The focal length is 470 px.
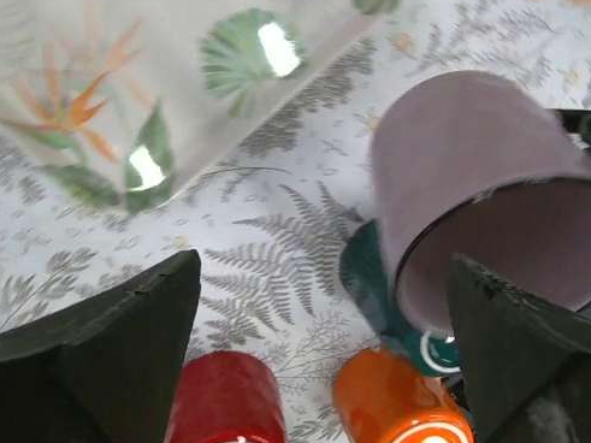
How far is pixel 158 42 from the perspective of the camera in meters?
0.293

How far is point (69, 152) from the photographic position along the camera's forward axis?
0.306m

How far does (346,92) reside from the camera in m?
0.328

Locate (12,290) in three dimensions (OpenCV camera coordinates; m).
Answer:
(-0.191, 0.047, 0.330)

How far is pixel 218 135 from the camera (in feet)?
1.044

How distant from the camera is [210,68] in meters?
0.303

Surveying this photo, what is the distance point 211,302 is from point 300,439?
0.154 meters

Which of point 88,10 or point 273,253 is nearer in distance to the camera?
point 88,10

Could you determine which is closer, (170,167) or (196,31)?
(196,31)

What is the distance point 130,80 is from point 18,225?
0.400 feet

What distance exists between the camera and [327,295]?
37.4cm

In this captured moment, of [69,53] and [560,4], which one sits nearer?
[69,53]

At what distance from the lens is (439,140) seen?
0.552 ft

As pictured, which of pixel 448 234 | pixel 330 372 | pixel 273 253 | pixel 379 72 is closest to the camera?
pixel 448 234

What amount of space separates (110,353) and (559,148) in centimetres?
14.2

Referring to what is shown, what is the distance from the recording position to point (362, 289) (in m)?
0.322

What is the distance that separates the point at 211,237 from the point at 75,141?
0.109 meters

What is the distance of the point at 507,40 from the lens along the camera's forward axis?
1.105 ft

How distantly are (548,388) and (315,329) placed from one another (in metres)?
0.310

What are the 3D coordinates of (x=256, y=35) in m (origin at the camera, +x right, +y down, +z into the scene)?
(-0.025, -0.121, 0.301)

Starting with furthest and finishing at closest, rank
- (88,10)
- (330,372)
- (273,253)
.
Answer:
(330,372), (273,253), (88,10)

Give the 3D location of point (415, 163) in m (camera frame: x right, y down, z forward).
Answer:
(0.045, -0.022, 0.171)

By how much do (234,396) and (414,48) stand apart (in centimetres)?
27.5
